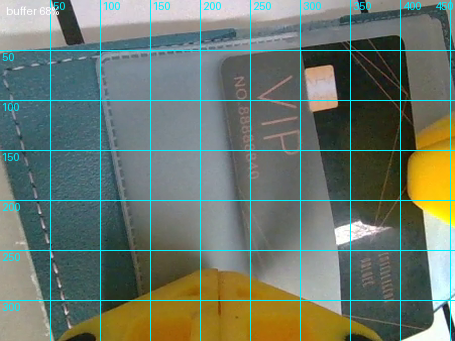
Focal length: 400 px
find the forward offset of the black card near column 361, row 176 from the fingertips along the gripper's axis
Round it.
2 cm
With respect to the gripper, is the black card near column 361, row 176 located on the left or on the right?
right
